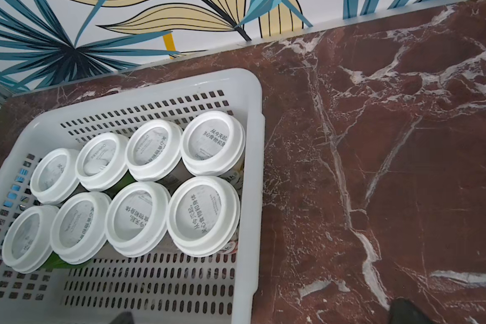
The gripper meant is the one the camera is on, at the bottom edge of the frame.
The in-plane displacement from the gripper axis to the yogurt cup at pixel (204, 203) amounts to 6 cm left and 8 cm down.
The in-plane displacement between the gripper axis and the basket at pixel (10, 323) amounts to 29 cm left and 22 cm down.
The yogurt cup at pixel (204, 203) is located 19 cm from the end effector's fingertips.
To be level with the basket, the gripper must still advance 14 cm.
